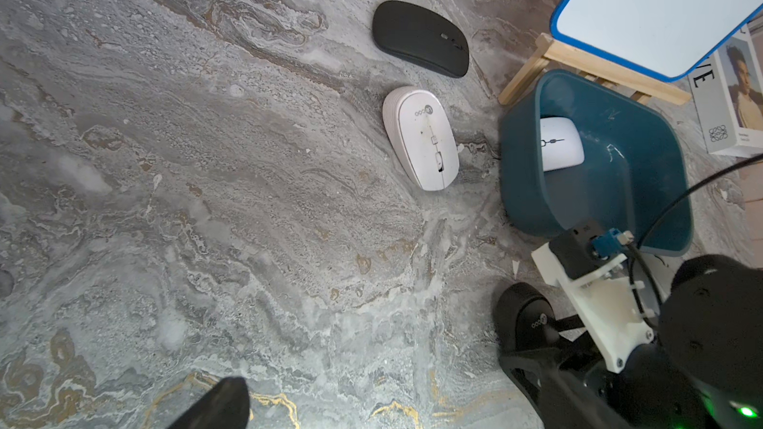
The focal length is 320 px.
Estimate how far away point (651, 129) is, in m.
0.40
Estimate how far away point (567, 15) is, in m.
0.28
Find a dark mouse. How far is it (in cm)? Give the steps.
Pixel: (414, 33)
Opposite edges: (373, 18), (468, 54)
Size in pixels = √((468 − 373)² + (54 − 18)²) = 102 px
Physical size ≈ 10.4 cm
Distance from the camera = focal length × physical size ÷ size in pixels = 320 × 10.4 ÷ 102 = 32.6 cm
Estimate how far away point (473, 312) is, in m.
0.30
